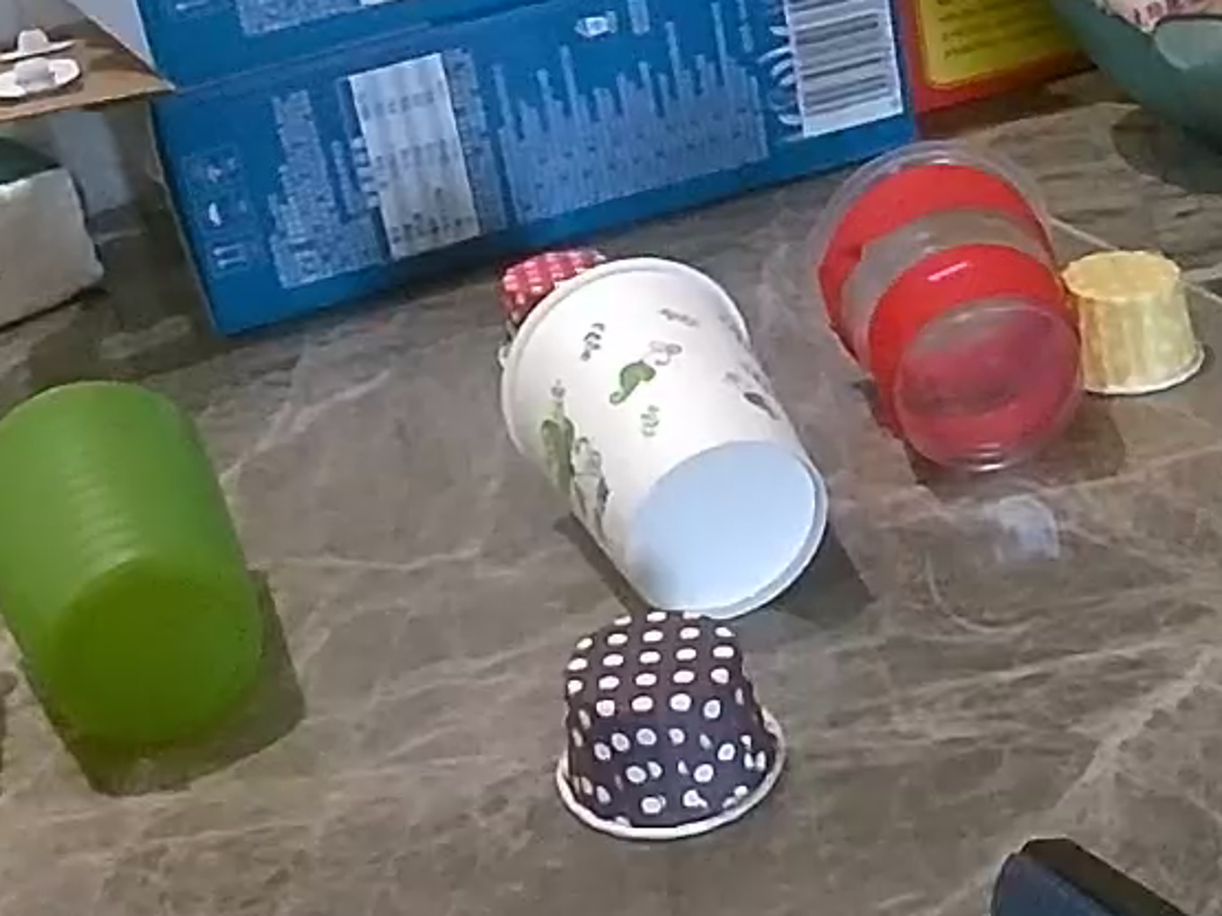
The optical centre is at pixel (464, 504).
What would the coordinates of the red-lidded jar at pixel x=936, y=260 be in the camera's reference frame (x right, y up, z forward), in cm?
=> [12.5, 5.2, 42.4]
